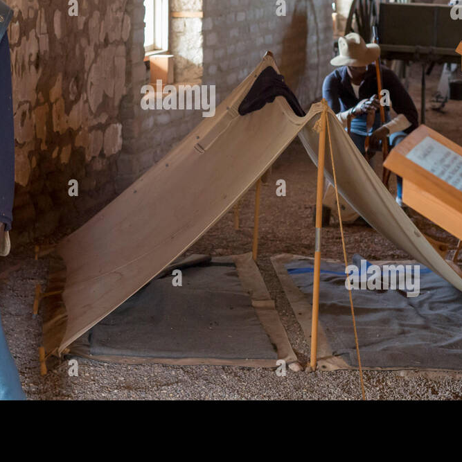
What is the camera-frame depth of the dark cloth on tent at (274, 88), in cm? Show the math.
Opposite edges: (237, 111), (305, 111)
Physical span across the view: about 26.1 cm
Apparent span = 305 - 237 = 68 px
Focal length: about 940 px
Distance = focal length * physical span / apparent span = 940 * 26.1 / 68 = 360.8 cm
